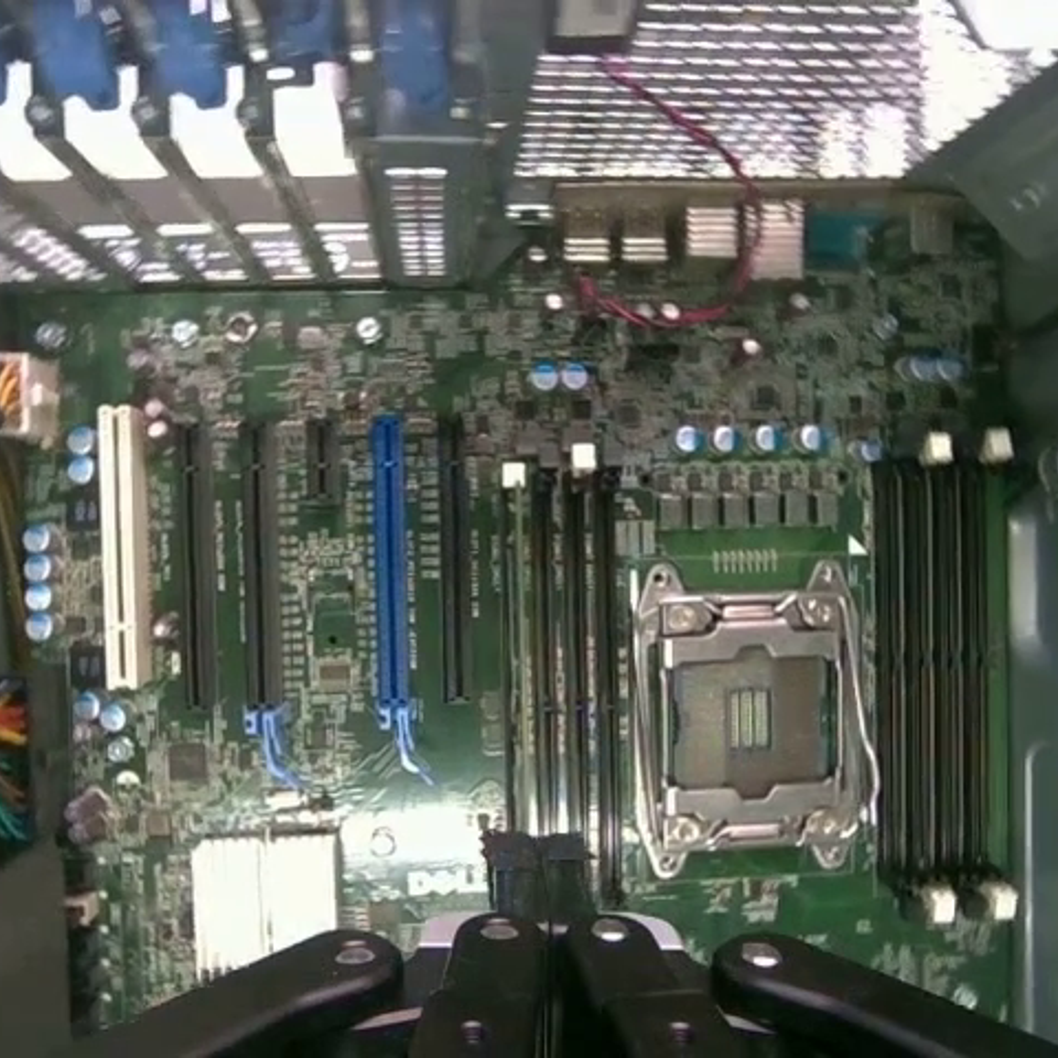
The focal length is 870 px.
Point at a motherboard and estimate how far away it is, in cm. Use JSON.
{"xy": [411, 574], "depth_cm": 28.1}
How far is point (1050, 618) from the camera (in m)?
0.28
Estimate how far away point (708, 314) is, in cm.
28.5
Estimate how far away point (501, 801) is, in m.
0.28
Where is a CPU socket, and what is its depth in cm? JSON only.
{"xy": [752, 748], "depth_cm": 28.6}
